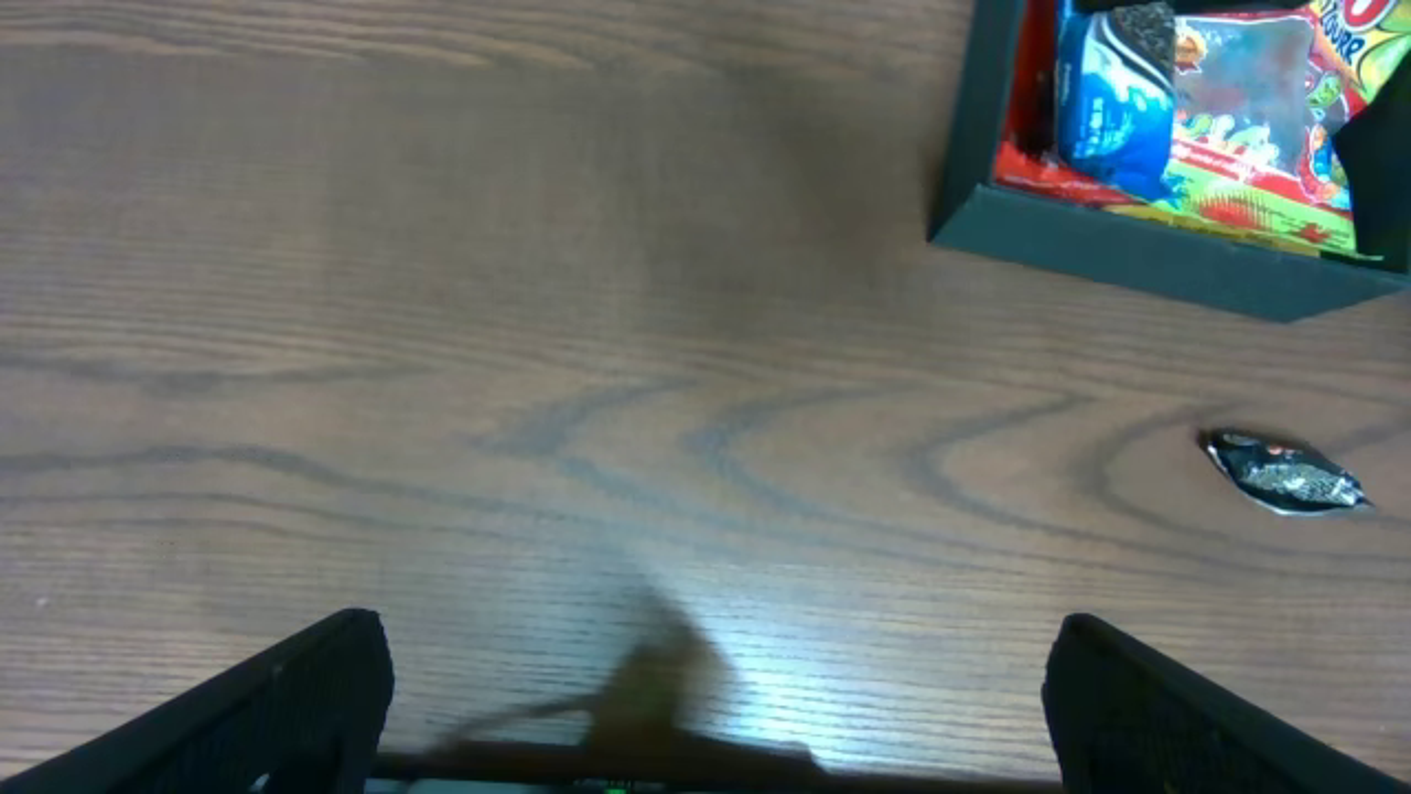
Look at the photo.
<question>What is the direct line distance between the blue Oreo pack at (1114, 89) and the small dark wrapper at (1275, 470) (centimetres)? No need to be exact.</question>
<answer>distance from the blue Oreo pack at (1114, 89) to the small dark wrapper at (1275, 470) is roughly 22 centimetres</answer>
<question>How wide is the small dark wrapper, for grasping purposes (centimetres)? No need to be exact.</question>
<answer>The estimated width of the small dark wrapper is 4 centimetres.</answer>
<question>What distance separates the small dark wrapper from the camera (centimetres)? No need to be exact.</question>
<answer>The small dark wrapper sits 37 centimetres from the camera.</answer>
